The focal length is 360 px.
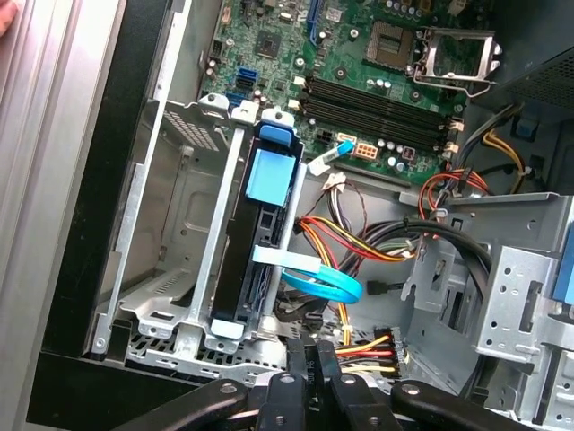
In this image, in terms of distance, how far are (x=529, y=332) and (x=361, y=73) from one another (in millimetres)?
249

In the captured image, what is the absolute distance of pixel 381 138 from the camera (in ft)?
1.076

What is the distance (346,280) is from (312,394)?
7.0 cm

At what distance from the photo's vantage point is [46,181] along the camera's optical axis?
329mm

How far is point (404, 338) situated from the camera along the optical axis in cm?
34.4

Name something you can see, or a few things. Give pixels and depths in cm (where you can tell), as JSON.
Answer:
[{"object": "flat blue data cable", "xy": [320, 277]}, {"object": "disk", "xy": [261, 243], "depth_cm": 18.9}, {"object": "grey metal drive cage", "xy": [171, 270], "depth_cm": 31.0}]

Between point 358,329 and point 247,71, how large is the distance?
263mm

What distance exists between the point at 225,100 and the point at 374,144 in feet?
0.608

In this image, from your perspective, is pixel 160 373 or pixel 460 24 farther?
pixel 460 24

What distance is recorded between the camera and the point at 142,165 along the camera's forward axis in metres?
0.172

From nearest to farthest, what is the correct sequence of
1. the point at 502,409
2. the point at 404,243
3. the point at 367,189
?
the point at 502,409, the point at 404,243, the point at 367,189

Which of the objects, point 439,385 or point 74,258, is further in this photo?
point 439,385

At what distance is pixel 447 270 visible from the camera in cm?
29.4

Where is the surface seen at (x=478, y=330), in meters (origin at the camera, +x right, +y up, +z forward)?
(0.105, -0.061, 0.193)

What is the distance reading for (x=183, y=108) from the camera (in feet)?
0.605

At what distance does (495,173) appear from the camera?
1.151ft

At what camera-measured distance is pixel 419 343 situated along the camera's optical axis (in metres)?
0.317

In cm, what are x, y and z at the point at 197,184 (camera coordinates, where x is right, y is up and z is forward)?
(-8.4, 3.4, 33.5)
